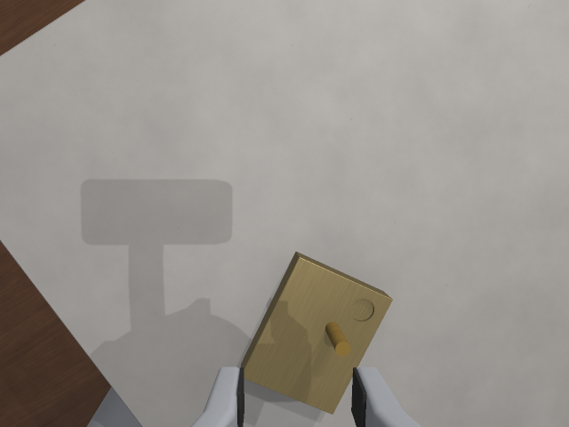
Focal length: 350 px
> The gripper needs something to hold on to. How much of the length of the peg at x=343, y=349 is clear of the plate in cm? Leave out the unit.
3
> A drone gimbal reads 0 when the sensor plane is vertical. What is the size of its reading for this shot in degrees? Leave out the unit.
81
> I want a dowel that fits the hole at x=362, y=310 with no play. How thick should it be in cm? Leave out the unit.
2
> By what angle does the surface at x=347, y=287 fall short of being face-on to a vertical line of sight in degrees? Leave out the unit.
0
